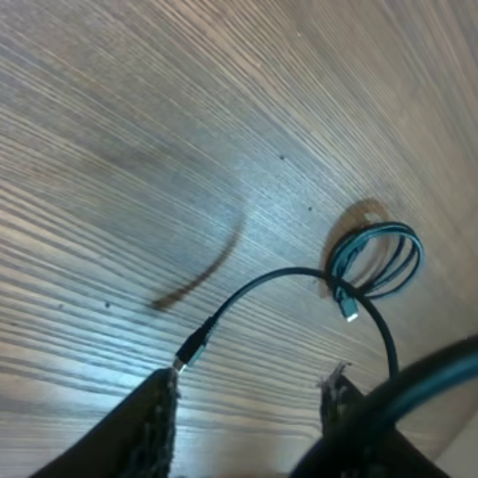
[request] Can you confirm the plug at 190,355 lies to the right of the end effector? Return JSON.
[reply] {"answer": false}
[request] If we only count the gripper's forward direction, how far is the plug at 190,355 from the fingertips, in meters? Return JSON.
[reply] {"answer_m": 0.20}
